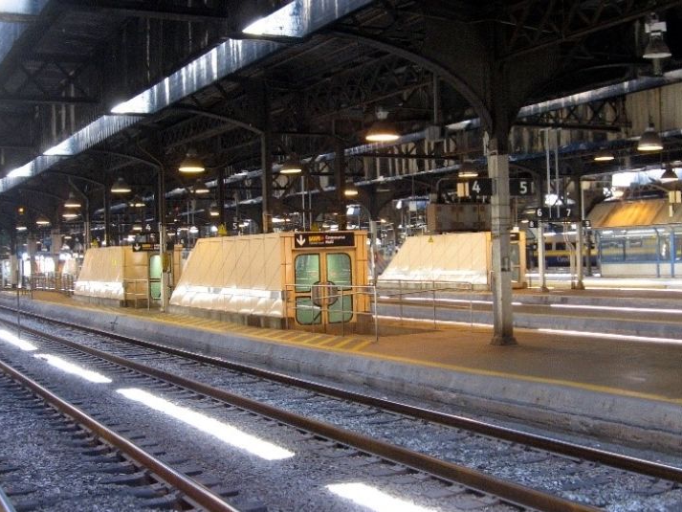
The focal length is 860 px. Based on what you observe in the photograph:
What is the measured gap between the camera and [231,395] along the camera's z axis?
13.4 metres

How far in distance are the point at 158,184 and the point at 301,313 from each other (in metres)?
11.5

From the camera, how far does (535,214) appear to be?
29.2 meters

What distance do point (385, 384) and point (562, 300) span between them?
55.0ft

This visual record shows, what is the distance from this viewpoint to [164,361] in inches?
778

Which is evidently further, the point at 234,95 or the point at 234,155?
the point at 234,155

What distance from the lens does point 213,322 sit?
83.1ft

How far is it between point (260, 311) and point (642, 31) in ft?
39.5

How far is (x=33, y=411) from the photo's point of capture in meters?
13.4

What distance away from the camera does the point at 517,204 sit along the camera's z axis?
42568mm

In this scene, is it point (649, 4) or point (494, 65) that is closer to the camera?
point (649, 4)

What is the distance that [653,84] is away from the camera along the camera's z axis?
20636 millimetres

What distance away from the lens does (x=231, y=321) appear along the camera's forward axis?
2512 cm

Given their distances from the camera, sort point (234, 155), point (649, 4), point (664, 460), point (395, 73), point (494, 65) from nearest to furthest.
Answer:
point (664, 460), point (649, 4), point (494, 65), point (395, 73), point (234, 155)

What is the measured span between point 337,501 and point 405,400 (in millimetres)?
5940

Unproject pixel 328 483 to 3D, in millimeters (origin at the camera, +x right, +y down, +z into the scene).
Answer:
(-121, 2224, 8380)

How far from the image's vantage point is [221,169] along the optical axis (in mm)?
33829

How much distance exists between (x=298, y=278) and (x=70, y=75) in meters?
7.46

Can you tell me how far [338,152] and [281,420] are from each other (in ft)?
54.9

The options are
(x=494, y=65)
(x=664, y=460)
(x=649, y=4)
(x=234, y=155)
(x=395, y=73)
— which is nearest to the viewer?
(x=664, y=460)

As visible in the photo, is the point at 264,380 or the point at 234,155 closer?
the point at 264,380

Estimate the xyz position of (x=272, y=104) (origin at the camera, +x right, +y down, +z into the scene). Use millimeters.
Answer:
(-2070, -4546, 25848)

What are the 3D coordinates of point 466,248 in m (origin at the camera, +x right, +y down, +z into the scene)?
(5.35, -0.33, 36.49)
